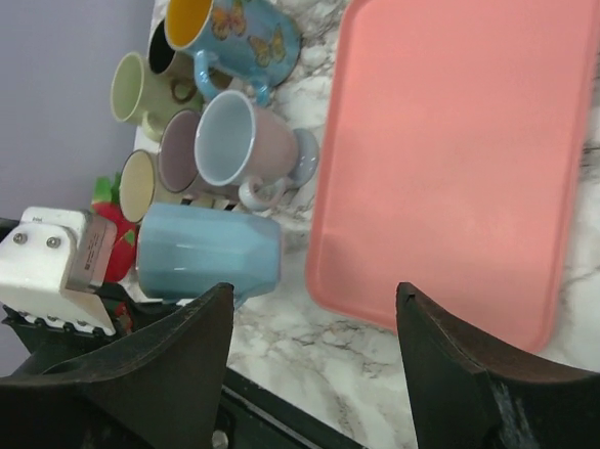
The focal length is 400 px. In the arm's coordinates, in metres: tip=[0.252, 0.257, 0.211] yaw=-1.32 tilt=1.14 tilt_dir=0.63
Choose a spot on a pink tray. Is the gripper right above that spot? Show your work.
Pink tray: at (456, 127)
Where the gripper would land: (487, 291)
Gap right in the picture ≈ -0.015 m
Gap up in the picture ≈ 0.131 m
Picture right, in the arm's axes = (cos(yaw), sin(yaw)) = (cos(-1.32), sin(-1.32)) = (0.248, -0.969)
Picture up, in the arm's axes = (-sin(yaw), cos(yaw)) = (0.969, 0.248)
Move = gap right × picture right + gap up × picture up = -0.015 × (0.248, -0.969) + 0.131 × (0.969, 0.248) = (0.123, 0.047) m
Target = tip + move = (0.252, 0.257) + (0.123, 0.047) = (0.375, 0.304) m
Length of the move = √(0.123² + 0.047²) = 0.132 m
Lined up (within 0.02 m)? 0.132 ≥ 0.02, so no
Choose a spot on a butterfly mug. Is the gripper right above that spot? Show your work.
Butterfly mug: at (232, 32)
Where the gripper would land: (487, 291)
Gap right in the picture ≈ -0.185 m
Gap up in the picture ≈ 0.241 m
Picture right, in the arm's axes = (cos(yaw), sin(yaw)) = (cos(-1.32), sin(-1.32)) = (0.248, -0.969)
Picture up, in the arm's axes = (-sin(yaw), cos(yaw)) = (0.969, 0.248)
Move = gap right × picture right + gap up × picture up = -0.185 × (0.248, -0.969) + 0.241 × (0.969, 0.248) = (0.188, 0.239) m
Target = tip + move = (0.252, 0.257) + (0.188, 0.239) = (0.440, 0.496) m
Length of the move = √(0.188² + 0.239²) = 0.304 m
Lined up (within 0.02 m)? 0.304 ≥ 0.02, so no
